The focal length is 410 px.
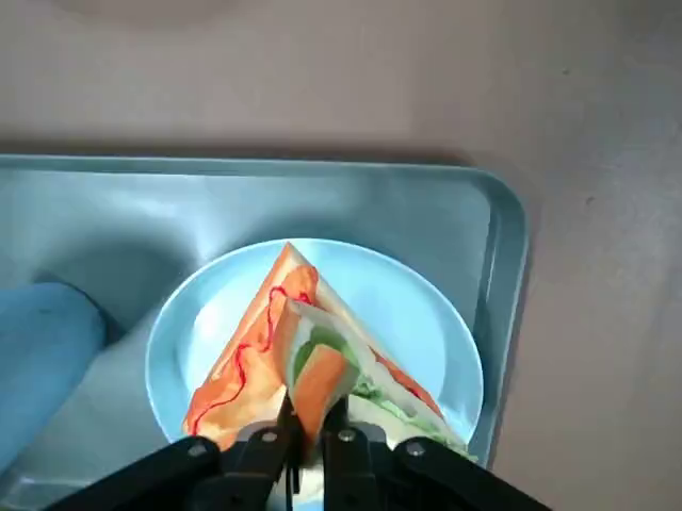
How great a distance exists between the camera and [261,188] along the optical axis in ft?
0.681

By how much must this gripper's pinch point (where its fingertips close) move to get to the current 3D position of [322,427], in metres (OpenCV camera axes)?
(0.003, -0.006, -0.039)

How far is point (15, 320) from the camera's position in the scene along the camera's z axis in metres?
0.195

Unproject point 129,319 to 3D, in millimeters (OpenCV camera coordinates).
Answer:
(-125, 37, 241)

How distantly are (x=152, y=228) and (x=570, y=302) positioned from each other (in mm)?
231

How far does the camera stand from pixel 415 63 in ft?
0.614

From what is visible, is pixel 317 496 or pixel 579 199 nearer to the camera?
pixel 317 496

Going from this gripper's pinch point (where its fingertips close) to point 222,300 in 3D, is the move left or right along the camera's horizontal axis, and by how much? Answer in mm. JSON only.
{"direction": "left", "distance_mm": 58}

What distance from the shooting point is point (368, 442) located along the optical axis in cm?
10.8

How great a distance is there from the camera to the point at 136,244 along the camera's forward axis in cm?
22.4

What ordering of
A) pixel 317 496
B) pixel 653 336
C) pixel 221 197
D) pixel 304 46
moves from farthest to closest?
1. pixel 653 336
2. pixel 221 197
3. pixel 304 46
4. pixel 317 496

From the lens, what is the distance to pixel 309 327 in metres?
0.135

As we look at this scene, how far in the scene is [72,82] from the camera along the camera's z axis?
198 mm

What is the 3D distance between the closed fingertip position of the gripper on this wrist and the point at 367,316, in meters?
0.078

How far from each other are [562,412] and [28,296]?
0.312m

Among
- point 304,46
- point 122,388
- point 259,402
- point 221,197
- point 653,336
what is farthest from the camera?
point 122,388

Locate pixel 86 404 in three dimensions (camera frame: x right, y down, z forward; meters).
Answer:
(-0.168, 0.097, 0.269)

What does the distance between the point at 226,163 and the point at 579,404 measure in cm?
24.7

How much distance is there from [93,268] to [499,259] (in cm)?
22.3

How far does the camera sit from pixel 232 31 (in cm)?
18.7

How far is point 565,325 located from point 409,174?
126 millimetres

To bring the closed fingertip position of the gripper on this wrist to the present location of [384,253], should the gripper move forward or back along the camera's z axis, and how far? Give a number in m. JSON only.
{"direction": "forward", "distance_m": 0.061}

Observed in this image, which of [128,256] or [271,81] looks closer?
[271,81]

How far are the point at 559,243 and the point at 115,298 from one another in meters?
0.247

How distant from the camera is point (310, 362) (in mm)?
124

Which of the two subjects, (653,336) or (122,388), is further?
(122,388)

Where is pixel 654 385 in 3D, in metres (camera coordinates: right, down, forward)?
(0.185, 0.076, 0.242)
